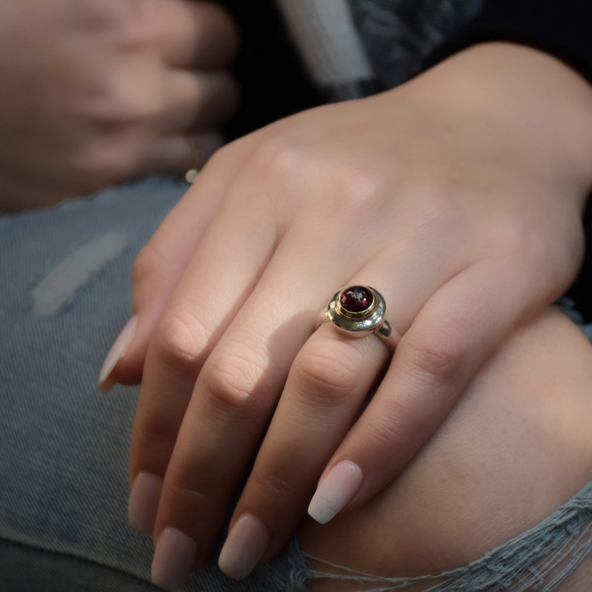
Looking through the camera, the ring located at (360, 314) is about 0.198 meters away.
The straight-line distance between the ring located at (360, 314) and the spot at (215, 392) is 0.040 meters.
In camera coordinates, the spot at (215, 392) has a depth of 0.201 meters.
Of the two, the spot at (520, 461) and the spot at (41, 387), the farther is the spot at (41, 387).
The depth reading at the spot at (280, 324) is 0.207 meters.
